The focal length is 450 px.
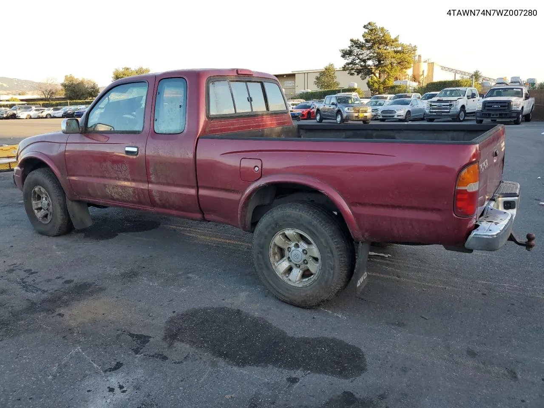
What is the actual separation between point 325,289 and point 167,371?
134cm

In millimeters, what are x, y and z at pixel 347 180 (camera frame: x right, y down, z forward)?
(555, -170, 3283)

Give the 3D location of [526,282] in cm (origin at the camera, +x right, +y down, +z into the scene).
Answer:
(233, 72, 408)

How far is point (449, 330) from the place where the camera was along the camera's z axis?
11.0 ft

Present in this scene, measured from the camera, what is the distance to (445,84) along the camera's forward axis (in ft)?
161

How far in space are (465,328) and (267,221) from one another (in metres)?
1.73

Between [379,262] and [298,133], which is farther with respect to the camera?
[298,133]

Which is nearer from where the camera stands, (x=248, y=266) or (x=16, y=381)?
(x=16, y=381)

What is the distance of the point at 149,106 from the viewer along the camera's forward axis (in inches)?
177

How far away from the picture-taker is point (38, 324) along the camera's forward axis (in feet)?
11.6

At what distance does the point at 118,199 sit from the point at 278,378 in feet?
9.58

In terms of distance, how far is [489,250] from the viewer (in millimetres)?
3014

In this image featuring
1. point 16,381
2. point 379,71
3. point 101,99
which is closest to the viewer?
point 16,381

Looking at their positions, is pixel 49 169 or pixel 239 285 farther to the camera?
pixel 49 169

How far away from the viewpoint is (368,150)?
318 centimetres

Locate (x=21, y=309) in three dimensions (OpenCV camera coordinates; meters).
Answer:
(-2.12, 0.89, 3.79)

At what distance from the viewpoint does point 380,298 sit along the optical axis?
12.8 feet

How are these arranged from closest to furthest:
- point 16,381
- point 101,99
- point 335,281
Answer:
point 16,381, point 335,281, point 101,99

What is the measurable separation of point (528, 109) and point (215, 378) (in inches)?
1058

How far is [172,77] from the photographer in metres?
4.38

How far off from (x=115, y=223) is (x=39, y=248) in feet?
3.92

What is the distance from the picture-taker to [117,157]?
4668 mm

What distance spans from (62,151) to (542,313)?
5.12 m
